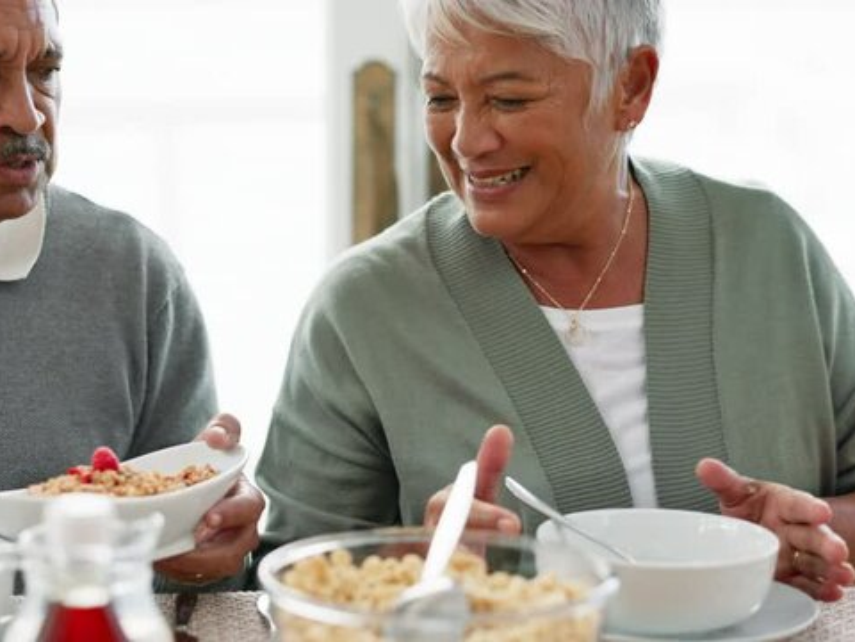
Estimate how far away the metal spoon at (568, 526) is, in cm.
149.0
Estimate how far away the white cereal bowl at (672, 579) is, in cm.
137.4
